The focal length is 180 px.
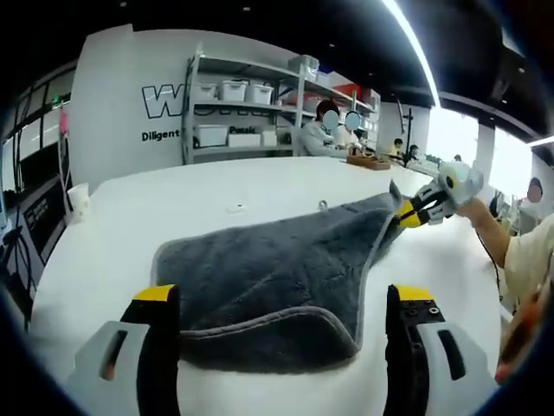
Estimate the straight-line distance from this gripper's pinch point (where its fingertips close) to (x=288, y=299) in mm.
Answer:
72

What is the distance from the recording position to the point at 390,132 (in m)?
4.663

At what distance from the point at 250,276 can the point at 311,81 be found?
3.051 m

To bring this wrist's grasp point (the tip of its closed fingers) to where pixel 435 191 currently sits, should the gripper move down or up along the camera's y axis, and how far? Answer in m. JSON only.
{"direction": "up", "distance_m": 0.082}

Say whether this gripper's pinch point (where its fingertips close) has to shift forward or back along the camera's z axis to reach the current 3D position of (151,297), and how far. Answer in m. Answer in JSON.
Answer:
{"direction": "back", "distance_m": 0.048}

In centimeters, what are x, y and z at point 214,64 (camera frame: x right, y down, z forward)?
(-81.0, -175.1, 162.1)

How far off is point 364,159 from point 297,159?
0.500 metres

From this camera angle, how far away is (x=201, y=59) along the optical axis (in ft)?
4.515

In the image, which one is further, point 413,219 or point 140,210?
point 140,210

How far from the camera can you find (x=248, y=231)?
300 mm

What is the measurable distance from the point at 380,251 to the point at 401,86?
5.347m

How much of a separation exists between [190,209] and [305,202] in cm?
27.4

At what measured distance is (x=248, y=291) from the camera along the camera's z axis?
0.183 metres

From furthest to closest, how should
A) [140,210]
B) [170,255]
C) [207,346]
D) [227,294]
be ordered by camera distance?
[140,210] > [170,255] > [227,294] > [207,346]

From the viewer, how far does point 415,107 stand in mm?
3927

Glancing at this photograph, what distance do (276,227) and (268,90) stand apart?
227.2 cm

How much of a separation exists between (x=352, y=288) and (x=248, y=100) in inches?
92.06

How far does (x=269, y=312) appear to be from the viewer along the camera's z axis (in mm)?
159

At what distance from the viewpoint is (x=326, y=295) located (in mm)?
186

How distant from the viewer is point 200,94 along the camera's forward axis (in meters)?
1.657

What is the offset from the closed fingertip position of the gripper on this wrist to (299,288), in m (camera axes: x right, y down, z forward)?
(0.024, 0.040, 0.070)

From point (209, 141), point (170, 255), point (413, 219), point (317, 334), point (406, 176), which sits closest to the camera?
point (317, 334)

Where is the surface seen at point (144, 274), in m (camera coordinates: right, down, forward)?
(-0.181, 0.088, 0.182)

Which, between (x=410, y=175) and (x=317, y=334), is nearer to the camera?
(x=317, y=334)

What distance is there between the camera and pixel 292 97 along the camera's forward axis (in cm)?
280.8

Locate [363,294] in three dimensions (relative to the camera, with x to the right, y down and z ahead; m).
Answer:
(0.102, 0.105, 0.190)

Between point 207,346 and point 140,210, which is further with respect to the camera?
point 140,210
